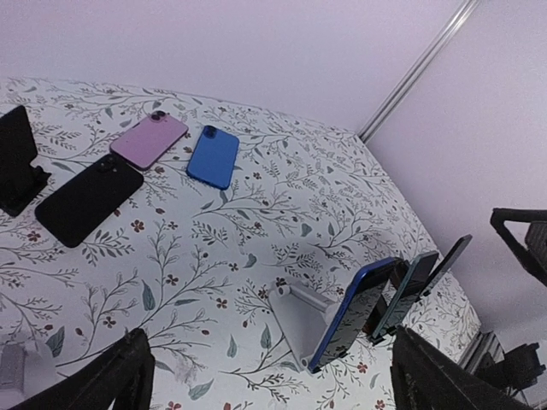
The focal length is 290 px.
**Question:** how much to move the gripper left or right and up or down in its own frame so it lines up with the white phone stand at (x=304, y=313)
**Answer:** 0.043 m right and 0.197 m down.

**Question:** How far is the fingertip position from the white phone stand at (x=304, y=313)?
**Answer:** ~0.281 m.

